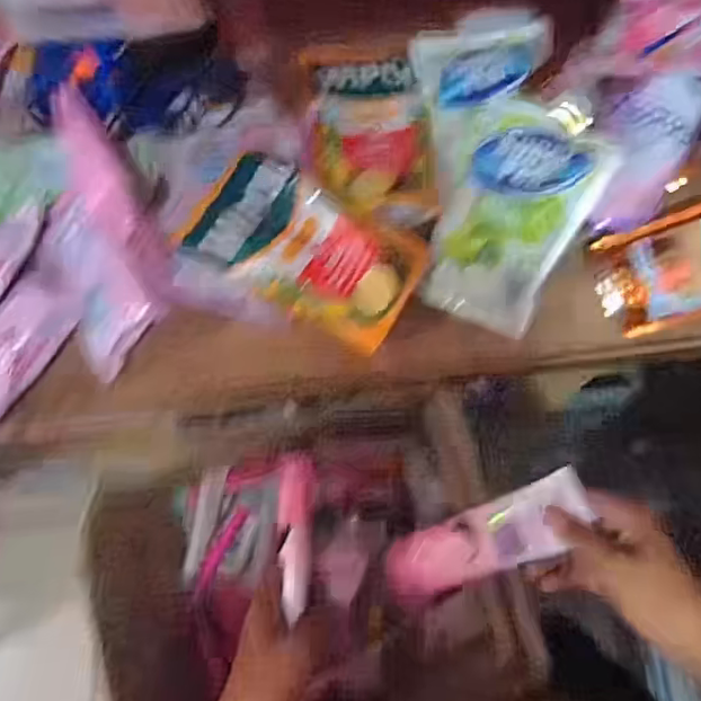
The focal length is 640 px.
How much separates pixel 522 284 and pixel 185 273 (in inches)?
12.70

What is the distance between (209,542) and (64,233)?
40.2 cm

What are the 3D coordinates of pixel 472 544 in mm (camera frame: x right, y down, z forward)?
(96, 144, 520)

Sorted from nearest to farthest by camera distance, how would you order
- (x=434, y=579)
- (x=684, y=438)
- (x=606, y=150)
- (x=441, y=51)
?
(x=434, y=579) < (x=606, y=150) < (x=441, y=51) < (x=684, y=438)

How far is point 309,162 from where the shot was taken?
0.644 m

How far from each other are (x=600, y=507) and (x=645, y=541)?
3.8 centimetres

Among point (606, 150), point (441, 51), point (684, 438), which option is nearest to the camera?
point (606, 150)

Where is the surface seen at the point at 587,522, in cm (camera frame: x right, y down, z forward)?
(17.5, 12.2, 48.7)

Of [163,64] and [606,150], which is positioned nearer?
[606,150]

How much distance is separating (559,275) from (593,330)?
71 millimetres

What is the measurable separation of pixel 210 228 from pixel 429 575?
1.217 ft

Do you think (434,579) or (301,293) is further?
(301,293)

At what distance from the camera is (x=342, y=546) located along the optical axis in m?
0.840

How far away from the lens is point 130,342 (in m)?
0.629

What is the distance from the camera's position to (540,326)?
708 mm

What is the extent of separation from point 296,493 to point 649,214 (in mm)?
451

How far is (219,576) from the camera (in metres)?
0.814

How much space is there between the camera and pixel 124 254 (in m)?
0.597

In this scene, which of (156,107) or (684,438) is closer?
(156,107)

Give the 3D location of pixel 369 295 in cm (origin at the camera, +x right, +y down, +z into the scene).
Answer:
(1.9, -5.6, 61.0)

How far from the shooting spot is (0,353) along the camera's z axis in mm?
607

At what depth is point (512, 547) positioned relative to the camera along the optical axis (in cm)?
50.9

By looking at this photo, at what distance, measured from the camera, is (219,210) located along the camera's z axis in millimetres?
640
